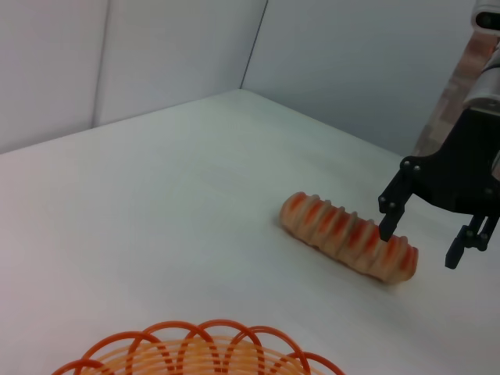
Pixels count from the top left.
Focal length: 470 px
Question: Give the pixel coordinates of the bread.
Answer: 344,235

